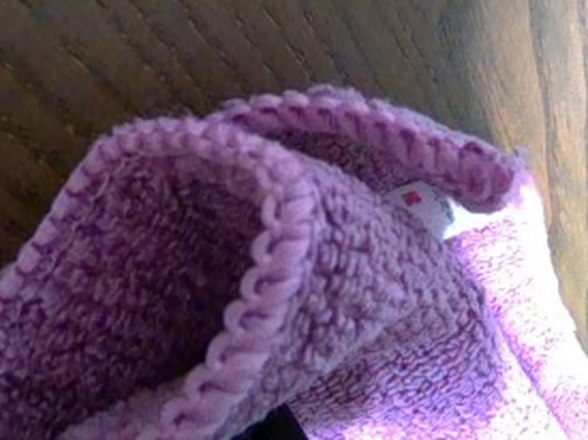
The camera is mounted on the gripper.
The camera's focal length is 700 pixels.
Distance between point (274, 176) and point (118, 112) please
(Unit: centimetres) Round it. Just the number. 2
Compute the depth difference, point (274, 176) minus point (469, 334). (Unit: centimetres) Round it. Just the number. -5
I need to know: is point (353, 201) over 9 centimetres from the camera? nope
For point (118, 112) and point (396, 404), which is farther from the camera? point (396, 404)
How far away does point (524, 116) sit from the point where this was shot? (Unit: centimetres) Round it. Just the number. 13
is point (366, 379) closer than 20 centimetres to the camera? yep
